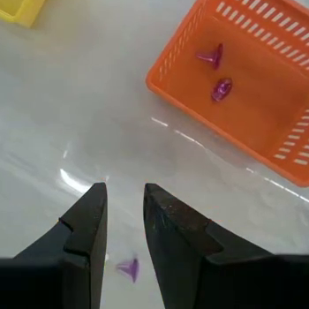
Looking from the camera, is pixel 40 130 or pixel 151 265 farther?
pixel 151 265

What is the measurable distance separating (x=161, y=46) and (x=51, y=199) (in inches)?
7.25

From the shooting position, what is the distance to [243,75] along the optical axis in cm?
29.0

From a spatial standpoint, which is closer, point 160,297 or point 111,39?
point 111,39

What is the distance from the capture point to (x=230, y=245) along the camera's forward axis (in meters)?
0.067

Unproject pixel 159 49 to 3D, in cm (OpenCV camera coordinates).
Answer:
(0.4, -10.2, 28.1)

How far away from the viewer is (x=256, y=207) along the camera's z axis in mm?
303

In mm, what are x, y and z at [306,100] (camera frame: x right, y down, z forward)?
(140, -51, 297)

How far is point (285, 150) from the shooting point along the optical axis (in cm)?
28.4

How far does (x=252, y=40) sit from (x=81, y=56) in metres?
0.162

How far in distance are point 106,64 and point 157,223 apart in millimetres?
219

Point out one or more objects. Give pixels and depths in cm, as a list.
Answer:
- orange basket [304, 161]: 25.8 cm

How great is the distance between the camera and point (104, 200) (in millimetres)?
89

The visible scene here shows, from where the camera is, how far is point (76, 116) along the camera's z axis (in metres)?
0.274

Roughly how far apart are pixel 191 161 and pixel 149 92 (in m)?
0.078

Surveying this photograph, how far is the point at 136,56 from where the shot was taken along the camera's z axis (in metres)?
0.278

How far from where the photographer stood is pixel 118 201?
0.284m
